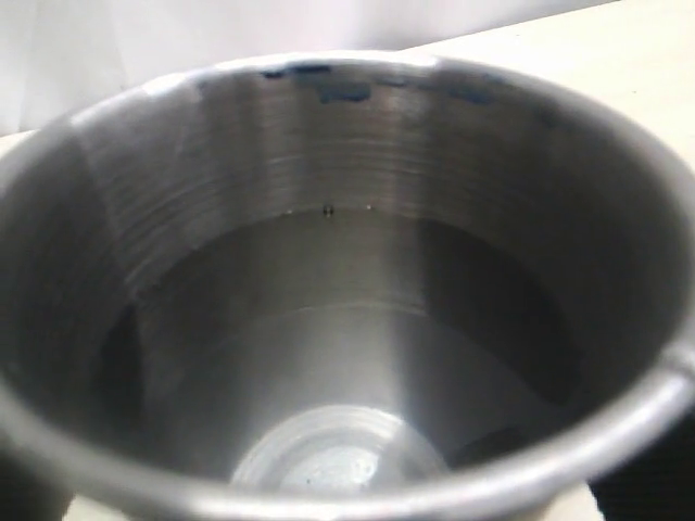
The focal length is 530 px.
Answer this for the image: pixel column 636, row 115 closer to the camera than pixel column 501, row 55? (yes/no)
yes
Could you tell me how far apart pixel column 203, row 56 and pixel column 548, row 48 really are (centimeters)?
roughly 28.4 cm
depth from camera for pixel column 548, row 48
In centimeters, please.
45.6 cm, roughly.
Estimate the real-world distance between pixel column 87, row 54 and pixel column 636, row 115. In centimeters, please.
Around 36.0 cm.
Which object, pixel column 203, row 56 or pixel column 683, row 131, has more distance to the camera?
Pixel column 203, row 56.
